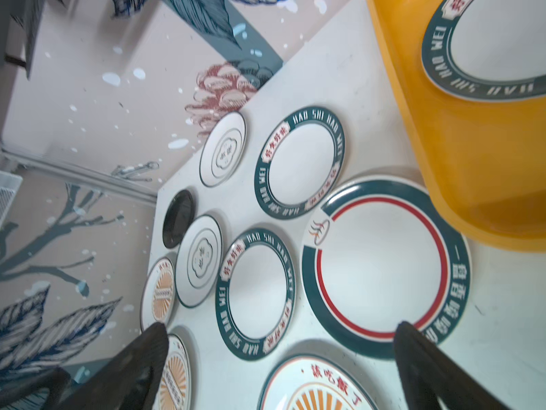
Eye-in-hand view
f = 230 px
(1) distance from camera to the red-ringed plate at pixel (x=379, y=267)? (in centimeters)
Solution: Depth: 25.3 cm.
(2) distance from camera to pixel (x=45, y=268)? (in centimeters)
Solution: Depth: 60.0 cm.
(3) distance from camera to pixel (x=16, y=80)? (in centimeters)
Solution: Depth: 48.8 cm.
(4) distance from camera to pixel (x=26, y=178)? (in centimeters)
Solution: Depth: 63.4 cm.
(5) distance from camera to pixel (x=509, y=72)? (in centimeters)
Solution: Depth: 20.4 cm.
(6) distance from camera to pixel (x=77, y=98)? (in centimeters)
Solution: Depth: 53.4 cm.
